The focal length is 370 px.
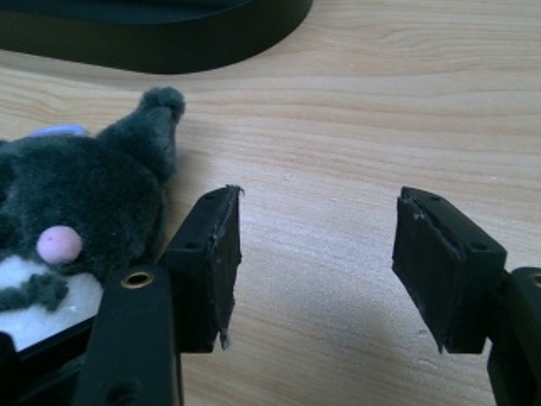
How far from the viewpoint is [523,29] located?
19.2 centimetres

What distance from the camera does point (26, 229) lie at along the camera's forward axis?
104mm

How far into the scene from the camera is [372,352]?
115 millimetres

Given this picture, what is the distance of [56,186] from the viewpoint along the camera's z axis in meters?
0.110

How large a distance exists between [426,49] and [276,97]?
0.281 ft

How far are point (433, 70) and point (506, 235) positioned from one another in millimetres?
95

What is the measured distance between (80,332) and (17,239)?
0.052 metres

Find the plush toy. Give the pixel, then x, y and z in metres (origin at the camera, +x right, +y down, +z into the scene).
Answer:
(39, 229), at (-0.064, 0.007, 0.104)

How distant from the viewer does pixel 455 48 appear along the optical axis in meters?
0.189

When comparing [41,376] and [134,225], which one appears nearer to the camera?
[41,376]

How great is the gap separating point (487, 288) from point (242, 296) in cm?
8.1

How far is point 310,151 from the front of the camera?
163 millimetres

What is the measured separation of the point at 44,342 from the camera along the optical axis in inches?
2.53

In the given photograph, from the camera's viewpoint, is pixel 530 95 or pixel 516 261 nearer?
pixel 516 261

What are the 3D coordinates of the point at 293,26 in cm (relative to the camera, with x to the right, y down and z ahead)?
(1.3, -10.2, 21.0)

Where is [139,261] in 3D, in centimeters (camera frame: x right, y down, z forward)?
(-4.2, 1.9, 12.1)

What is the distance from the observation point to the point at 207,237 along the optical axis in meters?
0.078

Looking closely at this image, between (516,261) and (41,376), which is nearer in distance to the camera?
(41,376)
